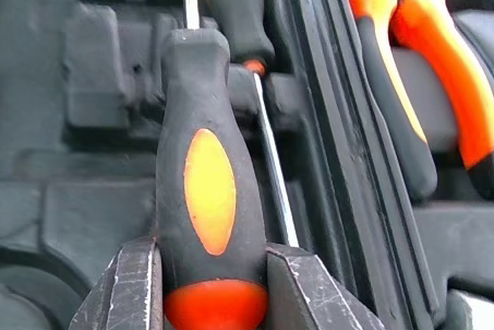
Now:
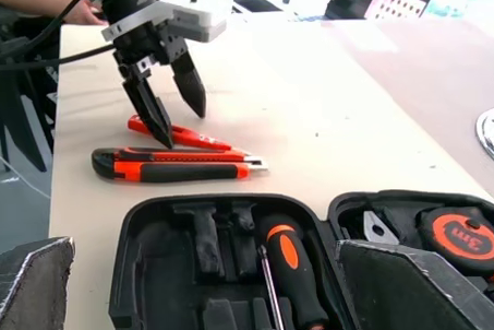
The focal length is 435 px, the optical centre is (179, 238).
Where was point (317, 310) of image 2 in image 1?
[258, 37]
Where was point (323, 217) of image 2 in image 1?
out of view
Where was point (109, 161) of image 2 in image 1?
out of view
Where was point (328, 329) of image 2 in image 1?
[271, 68]
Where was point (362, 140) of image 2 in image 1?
out of view
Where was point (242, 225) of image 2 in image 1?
out of view
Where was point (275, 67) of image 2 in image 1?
out of view
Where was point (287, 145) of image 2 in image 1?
out of view
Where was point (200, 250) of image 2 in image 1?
out of view
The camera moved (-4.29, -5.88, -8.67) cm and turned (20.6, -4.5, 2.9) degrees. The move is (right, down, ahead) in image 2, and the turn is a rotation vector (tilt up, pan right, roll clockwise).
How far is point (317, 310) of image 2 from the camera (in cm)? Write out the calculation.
Match in image 1: (258, 37)
Lens distortion: small
Corrected for the turn = (258, 37) rotated by (-20.6, 4.5, -2.9) degrees = (279, 200)
Parallax in y = 200 - 310 = -110 px
Pixels from centre = 200 - 238 = -38 px
Depth = (focal length · move down - pixels from centre · move ahead) / parallax = (435 · (-5.88) - (-38) · (-8.67)) / (-110) = (-2557.8 - 329.46) / (-110) = -2887.26 / (-110) = 26.2 cm
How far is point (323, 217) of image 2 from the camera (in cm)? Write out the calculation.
Match in image 1: out of view, so can't triangulate
Depth ≈ 35.4 cm
